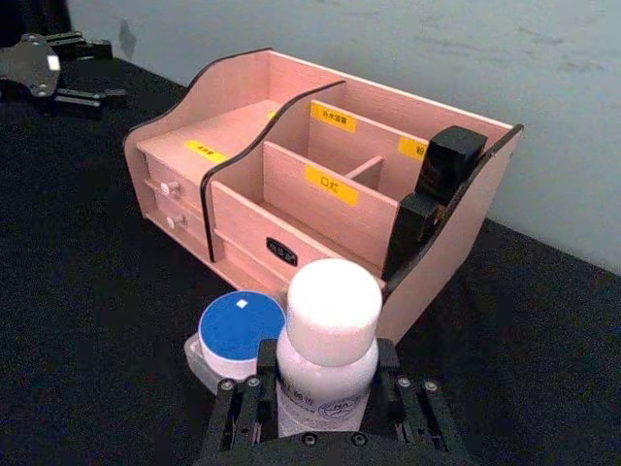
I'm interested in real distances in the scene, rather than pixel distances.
how far is it pixel (110, 285) to pixel (127, 339)
Use a full sentence. Between pixel (110, 285) and pixel (127, 339), the distance is 6.2 centimetres.
I wonder if pixel (383, 14) is further away from the camera than pixel (110, 285). Reply YES or NO. YES
how far is pixel (524, 320) from pixel (399, 278) in real life
Use a full sentence. The 3D distance between pixel (399, 278) and pixel (524, 320) comes to 17.4 centimetres.
How much further away from here is pixel (127, 339) than pixel (399, 278)? Use a full sentence. Compared with pixel (399, 278), pixel (127, 339) is farther from the lens by 7.1 centimetres.
